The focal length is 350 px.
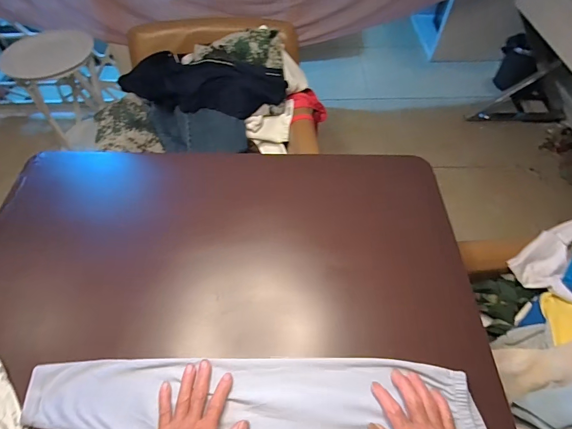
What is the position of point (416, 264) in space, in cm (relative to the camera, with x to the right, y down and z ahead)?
(26.0, 10.0, 72.1)

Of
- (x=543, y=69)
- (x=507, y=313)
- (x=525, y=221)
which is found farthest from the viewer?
(x=543, y=69)

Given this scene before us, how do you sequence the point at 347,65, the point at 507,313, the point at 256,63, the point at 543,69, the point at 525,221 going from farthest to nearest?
1. the point at 347,65
2. the point at 543,69
3. the point at 525,221
4. the point at 256,63
5. the point at 507,313

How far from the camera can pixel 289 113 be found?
1.192m

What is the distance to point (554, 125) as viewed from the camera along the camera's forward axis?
2.174 meters

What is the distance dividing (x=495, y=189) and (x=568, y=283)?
1.291 metres

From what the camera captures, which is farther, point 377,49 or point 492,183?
point 377,49

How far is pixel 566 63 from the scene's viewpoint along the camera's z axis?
145.7 centimetres

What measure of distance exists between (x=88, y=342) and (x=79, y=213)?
30.3 centimetres

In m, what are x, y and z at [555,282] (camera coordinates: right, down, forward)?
(0.609, 0.153, 0.833)

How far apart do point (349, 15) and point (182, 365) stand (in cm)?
241.9

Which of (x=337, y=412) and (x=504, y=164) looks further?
(x=504, y=164)

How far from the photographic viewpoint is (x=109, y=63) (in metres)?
2.099

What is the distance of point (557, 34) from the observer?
4.881ft

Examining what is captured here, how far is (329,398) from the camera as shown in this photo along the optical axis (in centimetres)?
53.7

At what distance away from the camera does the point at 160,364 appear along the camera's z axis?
56.4 cm

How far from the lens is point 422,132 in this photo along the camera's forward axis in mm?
2382

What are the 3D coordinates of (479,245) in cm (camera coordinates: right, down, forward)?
(57.0, 9.1, 107.7)

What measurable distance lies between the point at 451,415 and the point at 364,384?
122 millimetres

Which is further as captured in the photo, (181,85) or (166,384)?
(181,85)

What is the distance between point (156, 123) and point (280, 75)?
45.9 centimetres

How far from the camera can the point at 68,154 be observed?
85.5cm

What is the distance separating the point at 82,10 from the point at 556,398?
2402 millimetres
